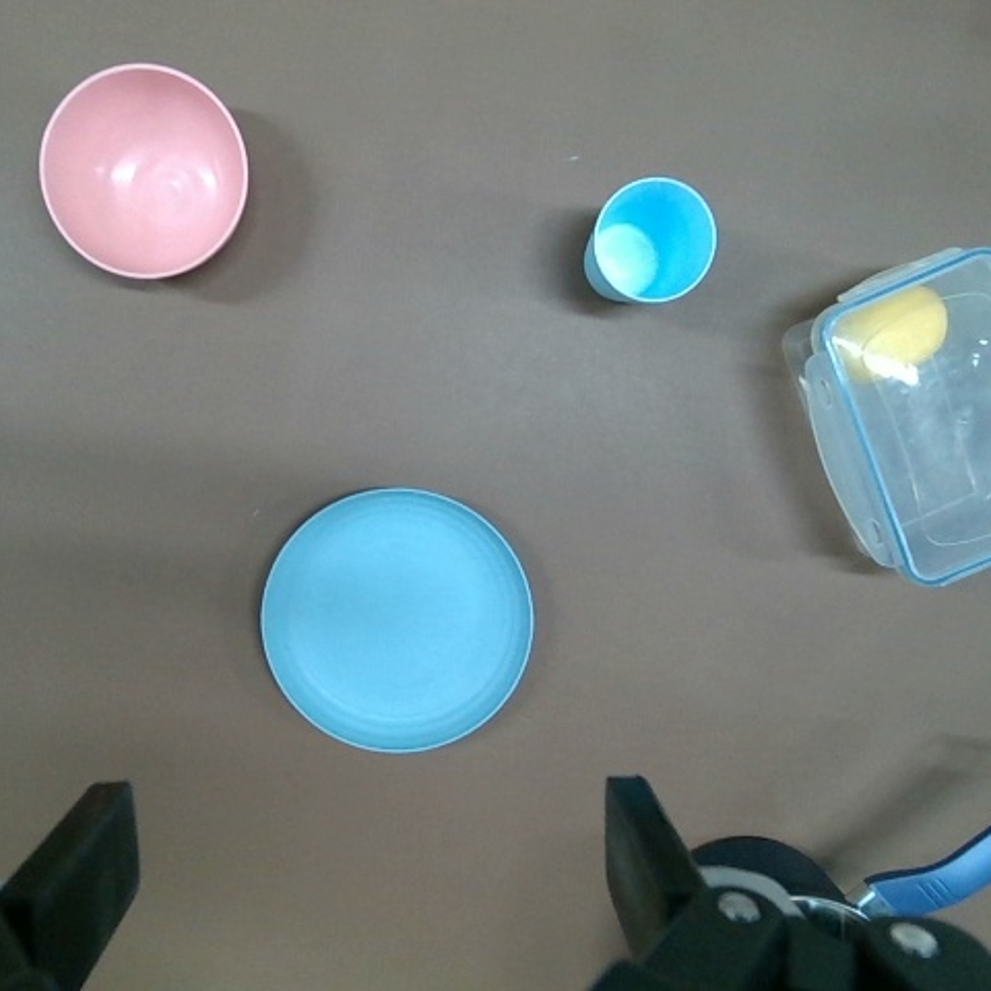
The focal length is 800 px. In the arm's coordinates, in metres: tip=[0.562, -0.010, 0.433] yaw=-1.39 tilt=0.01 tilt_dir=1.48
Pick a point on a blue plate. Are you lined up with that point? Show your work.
Blue plate: pixel (397, 620)
Spot straight below the gripper: (414, 513)
Gap right in the image ≈ -0.014 m
Gap up in the image ≈ -0.082 m
Image right, in the arm's axes = (cos(yaw), sin(yaw)) = (cos(-1.39), sin(-1.39)) = (0.180, -0.984)
Image up, in the arm's axes = (-sin(yaw), cos(yaw)) = (0.984, 0.180)
Move = gap right × image right + gap up × image up = -0.014 × (0.180, -0.984) + (-0.082) × (0.984, 0.180) = (-0.083, -0.001) m
Target = tip + move = (0.562, -0.010) + (-0.083, -0.001) = (0.479, -0.011) m
Length of the move = √((-0.083)² + (-0.001)²) = 0.083 m
Lined up (within 0.02 m)? 0.083 ≥ 0.02, so no
